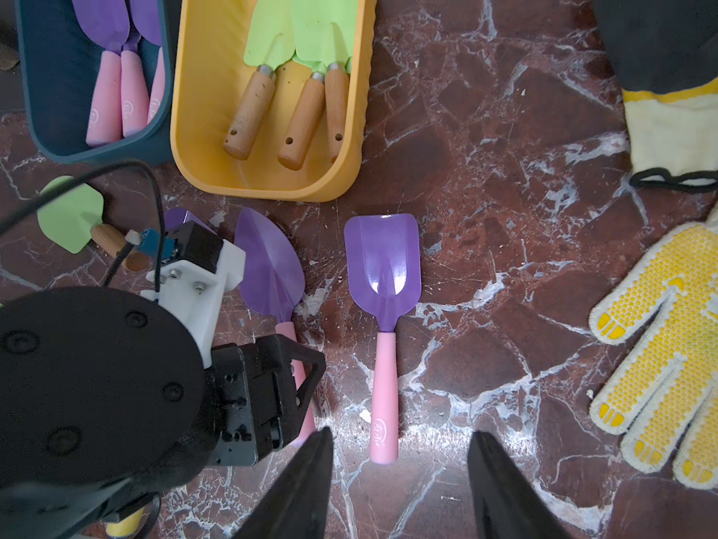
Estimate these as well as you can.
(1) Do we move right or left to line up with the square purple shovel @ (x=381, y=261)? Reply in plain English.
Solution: Relative to the end effector, the square purple shovel @ (x=381, y=261) falls on the left.
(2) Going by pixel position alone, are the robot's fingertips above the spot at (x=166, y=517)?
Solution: Yes.
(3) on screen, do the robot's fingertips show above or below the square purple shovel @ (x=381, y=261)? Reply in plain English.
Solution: In the 2D image, the robot's fingertips are below the square purple shovel @ (x=381, y=261).
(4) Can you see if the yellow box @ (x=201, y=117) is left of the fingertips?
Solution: Yes.
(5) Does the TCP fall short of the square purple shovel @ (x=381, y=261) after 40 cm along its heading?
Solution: No.
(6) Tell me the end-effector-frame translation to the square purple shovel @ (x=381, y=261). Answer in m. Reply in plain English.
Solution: The TCP reaches the square purple shovel @ (x=381, y=261) after a tool-frame translation of 0.019 m left, 0.030 m down and 0.191 m forward.
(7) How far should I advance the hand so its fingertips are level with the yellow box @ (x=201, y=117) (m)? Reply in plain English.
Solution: The approach-axis offset between the TCP and the yellow box @ (x=201, y=117) is 0.247 m.
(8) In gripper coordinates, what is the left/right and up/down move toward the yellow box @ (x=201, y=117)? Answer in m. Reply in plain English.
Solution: Aligning the claw with the yellow box @ (x=201, y=117) in the gripper frame takes 0.186 m left and 0.081 m up.
